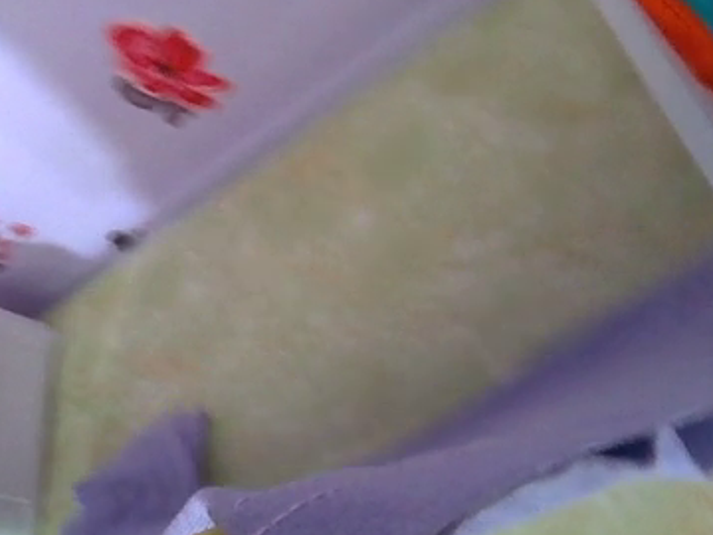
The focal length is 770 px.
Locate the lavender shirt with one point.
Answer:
[407, 528]

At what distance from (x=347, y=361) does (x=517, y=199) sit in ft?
0.527

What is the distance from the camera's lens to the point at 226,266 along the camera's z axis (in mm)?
668

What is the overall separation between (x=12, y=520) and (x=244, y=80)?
451 mm

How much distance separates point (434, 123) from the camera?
0.585 m

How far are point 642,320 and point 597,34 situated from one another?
204 mm

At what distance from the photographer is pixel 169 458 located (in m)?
0.609

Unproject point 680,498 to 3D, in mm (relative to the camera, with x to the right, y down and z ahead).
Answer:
(158, 114, 403)

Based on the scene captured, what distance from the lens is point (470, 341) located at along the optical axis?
50.1 cm

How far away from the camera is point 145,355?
69.0 centimetres

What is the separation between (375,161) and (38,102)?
0.291 m

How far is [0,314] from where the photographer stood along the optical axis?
0.741m

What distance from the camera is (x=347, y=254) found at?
59.0 centimetres

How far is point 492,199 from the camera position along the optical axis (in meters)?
0.531

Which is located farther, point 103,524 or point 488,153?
point 103,524

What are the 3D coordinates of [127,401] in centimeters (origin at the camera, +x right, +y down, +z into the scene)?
(-20.8, 12.2, 68.4)

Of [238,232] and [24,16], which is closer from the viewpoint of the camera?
[24,16]

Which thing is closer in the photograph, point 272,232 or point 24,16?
point 24,16
